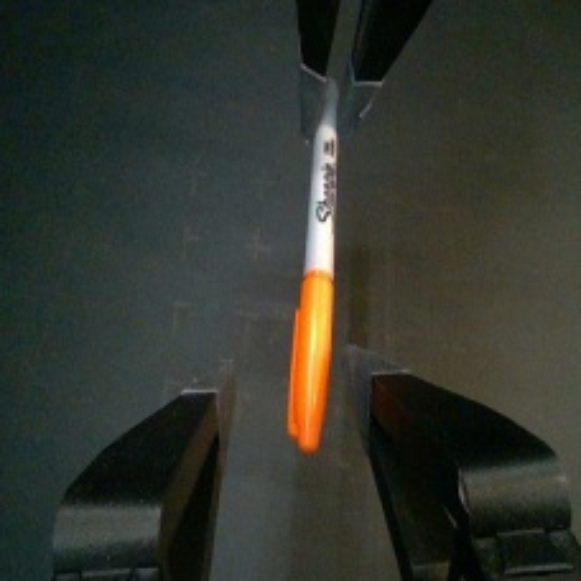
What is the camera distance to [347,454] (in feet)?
0.83

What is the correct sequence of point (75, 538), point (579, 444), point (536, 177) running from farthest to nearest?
1. point (536, 177)
2. point (579, 444)
3. point (75, 538)

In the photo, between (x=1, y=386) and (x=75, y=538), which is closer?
(x=75, y=538)

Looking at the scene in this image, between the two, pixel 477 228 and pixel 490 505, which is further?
pixel 477 228

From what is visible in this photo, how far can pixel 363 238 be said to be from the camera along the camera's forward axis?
0.949 ft

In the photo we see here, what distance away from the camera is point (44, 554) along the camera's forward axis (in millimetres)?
241

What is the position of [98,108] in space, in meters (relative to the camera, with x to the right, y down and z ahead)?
(-0.157, -0.112, 0.323)

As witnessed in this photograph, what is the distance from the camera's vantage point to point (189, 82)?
0.33 meters

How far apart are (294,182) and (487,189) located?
14.2 centimetres

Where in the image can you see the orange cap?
(309,360)

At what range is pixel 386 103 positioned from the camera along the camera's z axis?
317mm

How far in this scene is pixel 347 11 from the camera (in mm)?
342

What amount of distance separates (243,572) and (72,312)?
0.586ft

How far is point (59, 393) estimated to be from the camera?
0.27 m

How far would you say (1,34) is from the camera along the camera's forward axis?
0.34m

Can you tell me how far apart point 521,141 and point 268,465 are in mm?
257

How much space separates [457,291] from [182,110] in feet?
0.77

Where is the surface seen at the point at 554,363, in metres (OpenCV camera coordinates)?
(0.174, 0.036, 0.264)
